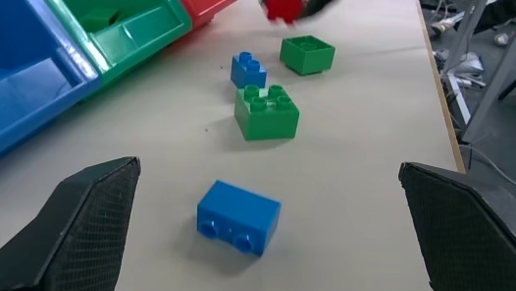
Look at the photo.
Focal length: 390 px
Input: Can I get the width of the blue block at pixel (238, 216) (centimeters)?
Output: roughly 2.3 centimeters
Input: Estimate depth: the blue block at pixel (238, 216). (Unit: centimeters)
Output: roughly 16.0 centimeters
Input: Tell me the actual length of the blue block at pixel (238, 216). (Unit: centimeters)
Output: roughly 3.3 centimeters
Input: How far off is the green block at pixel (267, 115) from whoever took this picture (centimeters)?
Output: roughly 22.9 centimeters
